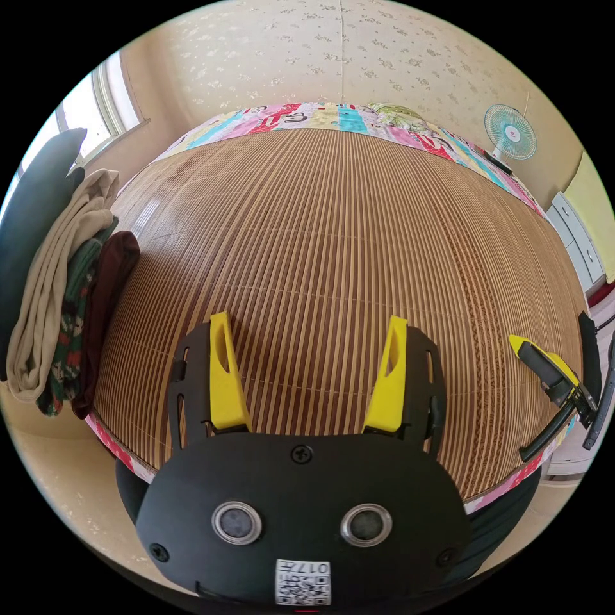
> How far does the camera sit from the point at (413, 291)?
about 7.6 inches
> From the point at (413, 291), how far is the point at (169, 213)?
about 18.4 inches
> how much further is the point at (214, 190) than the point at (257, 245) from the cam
about 2.7 inches
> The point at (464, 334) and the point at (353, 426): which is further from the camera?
the point at (464, 334)
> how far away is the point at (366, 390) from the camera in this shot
about 6.0 inches
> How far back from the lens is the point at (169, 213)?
about 10.9 inches
